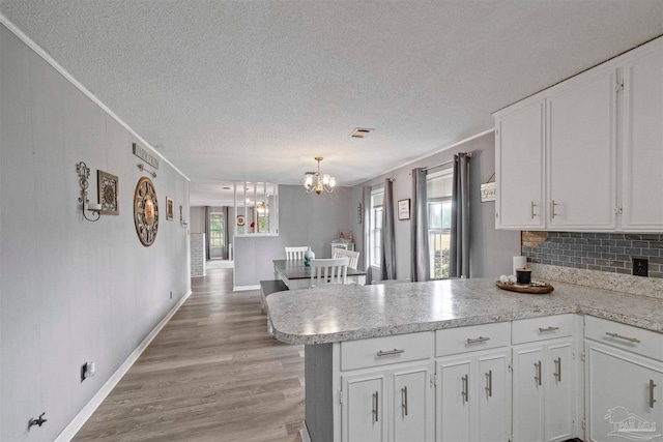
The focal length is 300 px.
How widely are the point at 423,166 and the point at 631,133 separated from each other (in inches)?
107

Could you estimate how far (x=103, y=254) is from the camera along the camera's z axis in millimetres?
2438

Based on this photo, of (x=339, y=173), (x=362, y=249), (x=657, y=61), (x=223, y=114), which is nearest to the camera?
(x=657, y=61)

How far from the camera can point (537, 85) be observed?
6.94 ft

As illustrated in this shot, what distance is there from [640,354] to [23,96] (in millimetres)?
3446

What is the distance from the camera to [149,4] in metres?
1.34

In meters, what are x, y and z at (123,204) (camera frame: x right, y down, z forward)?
(-1.98, -0.16, 2.85)

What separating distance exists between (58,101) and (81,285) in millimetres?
1228

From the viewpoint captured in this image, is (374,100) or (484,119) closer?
(374,100)

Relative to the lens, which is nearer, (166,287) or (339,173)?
(166,287)

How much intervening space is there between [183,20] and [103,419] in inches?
105

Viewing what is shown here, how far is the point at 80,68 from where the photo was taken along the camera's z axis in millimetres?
1900

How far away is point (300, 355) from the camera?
10.8 ft

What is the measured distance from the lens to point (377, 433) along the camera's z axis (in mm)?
1398

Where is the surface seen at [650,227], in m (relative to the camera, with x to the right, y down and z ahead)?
(1.73, 0.03, 1.63)

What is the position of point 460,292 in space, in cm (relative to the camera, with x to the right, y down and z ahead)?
(91, 50, 211)

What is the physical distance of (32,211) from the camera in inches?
65.0

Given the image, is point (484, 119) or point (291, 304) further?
point (484, 119)

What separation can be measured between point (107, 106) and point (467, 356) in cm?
319

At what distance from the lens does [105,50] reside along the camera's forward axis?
66.4 inches

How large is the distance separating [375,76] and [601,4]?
1126 mm

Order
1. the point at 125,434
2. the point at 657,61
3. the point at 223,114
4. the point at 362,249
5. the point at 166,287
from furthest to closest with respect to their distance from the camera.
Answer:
the point at 362,249
the point at 166,287
the point at 223,114
the point at 125,434
the point at 657,61

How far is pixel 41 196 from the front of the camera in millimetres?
1725
